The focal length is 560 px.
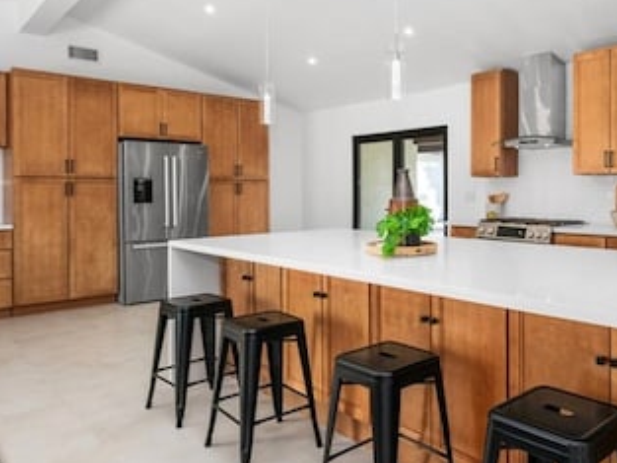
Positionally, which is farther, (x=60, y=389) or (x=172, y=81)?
(x=172, y=81)

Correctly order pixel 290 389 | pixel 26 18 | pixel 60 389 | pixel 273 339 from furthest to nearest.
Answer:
pixel 26 18 > pixel 60 389 > pixel 290 389 > pixel 273 339

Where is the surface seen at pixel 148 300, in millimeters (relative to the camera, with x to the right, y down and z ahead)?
(-1640, 739, 6584)

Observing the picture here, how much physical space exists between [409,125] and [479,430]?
16.5 ft

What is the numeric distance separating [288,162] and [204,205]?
178 centimetres

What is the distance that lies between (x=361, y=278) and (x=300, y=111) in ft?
21.2

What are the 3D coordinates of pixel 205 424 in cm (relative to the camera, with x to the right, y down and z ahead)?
(-50, 101, 313)

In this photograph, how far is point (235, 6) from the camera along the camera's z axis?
5543mm

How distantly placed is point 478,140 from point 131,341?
3.59 m

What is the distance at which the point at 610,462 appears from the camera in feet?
5.12

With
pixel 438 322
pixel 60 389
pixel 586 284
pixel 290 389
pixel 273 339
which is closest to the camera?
pixel 586 284

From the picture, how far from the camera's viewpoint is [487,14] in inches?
174

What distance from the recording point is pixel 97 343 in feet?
16.2

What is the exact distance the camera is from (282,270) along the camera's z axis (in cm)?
317

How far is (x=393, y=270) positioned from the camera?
2.16 meters

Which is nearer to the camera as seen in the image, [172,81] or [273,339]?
[273,339]

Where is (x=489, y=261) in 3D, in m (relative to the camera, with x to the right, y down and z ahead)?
(0.78, 0.13, 2.29)

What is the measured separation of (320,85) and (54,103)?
2857 millimetres

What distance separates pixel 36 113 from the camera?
616 centimetres

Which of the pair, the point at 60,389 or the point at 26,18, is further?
the point at 26,18

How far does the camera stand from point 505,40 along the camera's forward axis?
15.5ft

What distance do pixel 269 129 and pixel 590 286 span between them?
6.60m

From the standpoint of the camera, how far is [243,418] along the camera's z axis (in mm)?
2529
